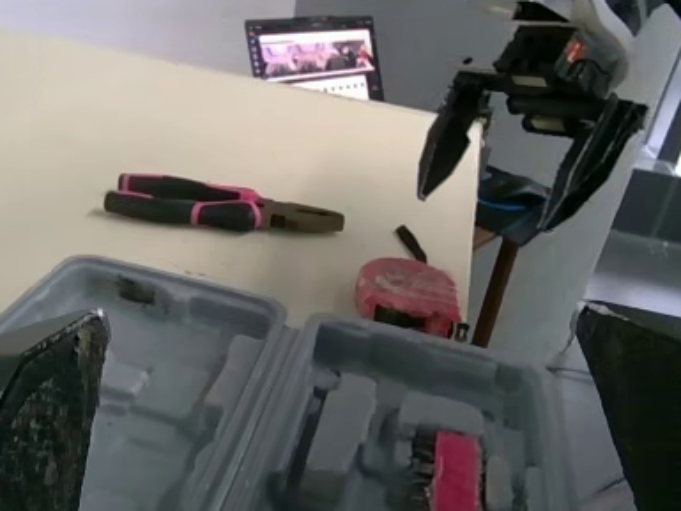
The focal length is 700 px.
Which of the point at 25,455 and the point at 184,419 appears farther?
the point at 184,419

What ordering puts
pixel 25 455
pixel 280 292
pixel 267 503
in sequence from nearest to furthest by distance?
pixel 25 455 < pixel 267 503 < pixel 280 292

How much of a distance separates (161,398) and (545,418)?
6.27 inches

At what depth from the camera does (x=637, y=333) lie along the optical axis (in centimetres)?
9.0

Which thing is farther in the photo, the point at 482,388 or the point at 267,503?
the point at 482,388

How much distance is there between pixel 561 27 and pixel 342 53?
0.73 meters

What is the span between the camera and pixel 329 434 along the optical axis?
10.33 inches

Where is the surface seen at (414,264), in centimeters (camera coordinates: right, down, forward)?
(4.2, 0.5, 40.0)

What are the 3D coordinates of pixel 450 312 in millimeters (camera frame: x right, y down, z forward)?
(56, 29, 362)

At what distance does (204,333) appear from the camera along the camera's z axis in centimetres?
31.6

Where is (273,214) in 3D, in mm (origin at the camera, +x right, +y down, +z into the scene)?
(-42, -26, 441)

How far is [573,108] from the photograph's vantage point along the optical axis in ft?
1.24

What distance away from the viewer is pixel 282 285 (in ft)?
1.24

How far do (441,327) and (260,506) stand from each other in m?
0.16

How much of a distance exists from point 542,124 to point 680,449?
342 mm

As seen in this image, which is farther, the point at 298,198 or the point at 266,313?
the point at 298,198

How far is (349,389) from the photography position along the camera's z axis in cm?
28.9

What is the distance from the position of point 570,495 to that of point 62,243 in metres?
0.28

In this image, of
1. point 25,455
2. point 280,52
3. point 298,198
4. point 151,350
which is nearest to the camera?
point 25,455

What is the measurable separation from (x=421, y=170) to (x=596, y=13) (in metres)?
0.13

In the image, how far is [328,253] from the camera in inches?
16.63

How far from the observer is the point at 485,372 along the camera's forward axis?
320 millimetres

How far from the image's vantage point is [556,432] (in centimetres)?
29.1
